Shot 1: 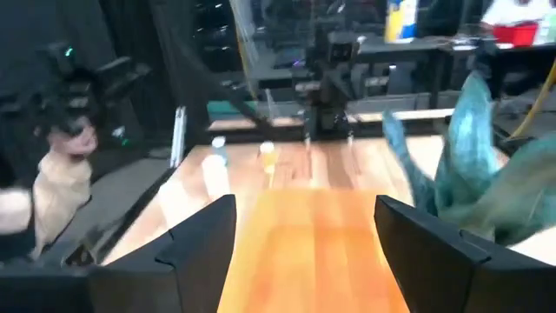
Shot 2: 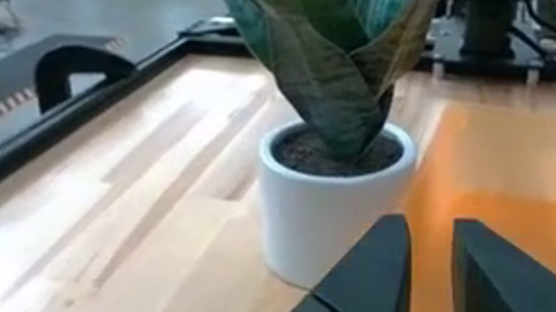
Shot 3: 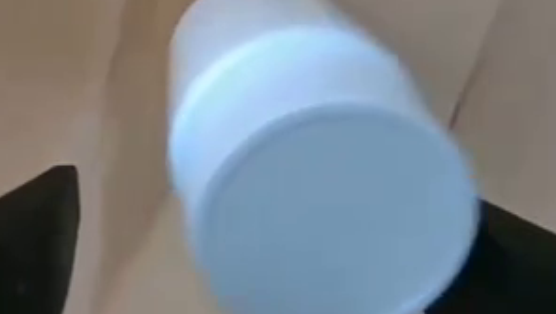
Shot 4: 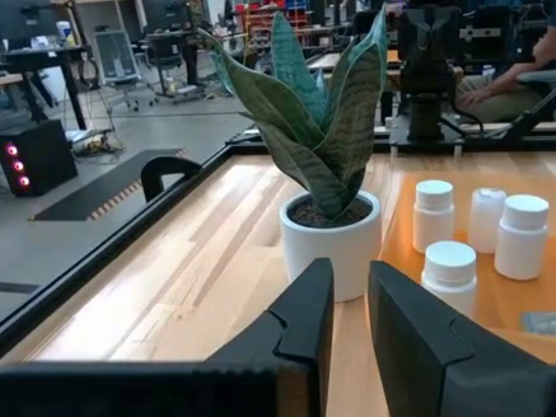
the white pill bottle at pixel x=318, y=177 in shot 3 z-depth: 76 millimeters
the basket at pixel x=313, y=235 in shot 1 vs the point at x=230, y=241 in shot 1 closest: The point at x=230, y=241 in shot 1
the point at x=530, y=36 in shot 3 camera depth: 150 millimeters
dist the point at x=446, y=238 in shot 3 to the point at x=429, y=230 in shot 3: 3 millimeters
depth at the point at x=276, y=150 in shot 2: 378 millimeters
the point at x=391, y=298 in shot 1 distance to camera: 332 millimeters
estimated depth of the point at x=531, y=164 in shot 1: 153 millimeters
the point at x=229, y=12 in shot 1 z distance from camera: 2794 millimeters
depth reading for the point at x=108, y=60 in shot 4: 4313 millimeters
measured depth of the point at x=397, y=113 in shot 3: 74 millimeters
